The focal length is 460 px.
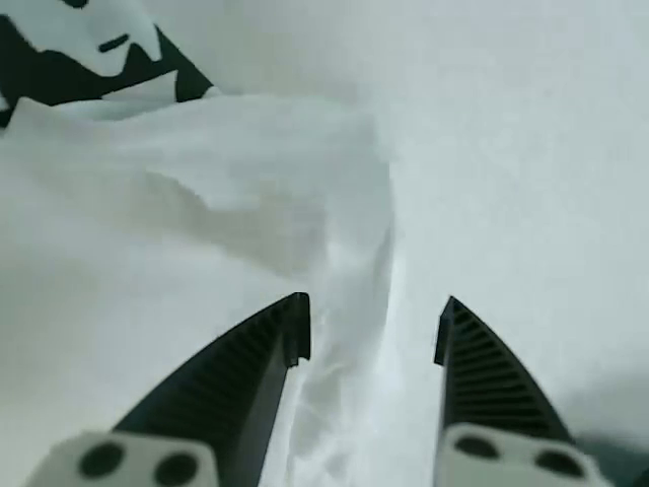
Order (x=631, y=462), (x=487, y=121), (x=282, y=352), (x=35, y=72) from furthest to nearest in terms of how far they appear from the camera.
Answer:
(x=631, y=462) > (x=487, y=121) > (x=35, y=72) > (x=282, y=352)

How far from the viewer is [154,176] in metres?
0.150

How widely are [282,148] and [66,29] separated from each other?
7.4 centimetres

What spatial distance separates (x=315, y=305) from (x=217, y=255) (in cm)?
4.0

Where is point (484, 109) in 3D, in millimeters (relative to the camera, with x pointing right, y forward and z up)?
(55, 167, 49)

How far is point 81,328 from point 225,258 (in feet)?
0.174

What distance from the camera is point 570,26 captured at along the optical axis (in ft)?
0.549

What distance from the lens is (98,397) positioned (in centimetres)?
16.0

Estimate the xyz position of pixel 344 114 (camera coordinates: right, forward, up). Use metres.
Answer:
(0.004, 0.159, 0.045)

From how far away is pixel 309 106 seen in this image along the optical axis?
156 millimetres

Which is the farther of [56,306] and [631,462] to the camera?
[631,462]

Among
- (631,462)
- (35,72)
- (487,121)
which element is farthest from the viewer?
(631,462)

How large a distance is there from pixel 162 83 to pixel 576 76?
14.8cm

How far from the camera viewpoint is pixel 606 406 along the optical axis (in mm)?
199

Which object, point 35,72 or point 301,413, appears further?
point 301,413

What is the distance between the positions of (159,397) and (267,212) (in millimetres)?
82

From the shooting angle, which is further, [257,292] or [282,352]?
[257,292]

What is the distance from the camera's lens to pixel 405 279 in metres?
0.173

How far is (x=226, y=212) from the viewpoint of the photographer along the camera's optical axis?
0.514 feet

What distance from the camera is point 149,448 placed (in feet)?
0.240

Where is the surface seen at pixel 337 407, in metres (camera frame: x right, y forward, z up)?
(0.001, 0.177, -0.063)

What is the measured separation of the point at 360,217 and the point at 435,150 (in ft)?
0.120

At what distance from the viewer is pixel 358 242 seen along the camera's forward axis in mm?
167
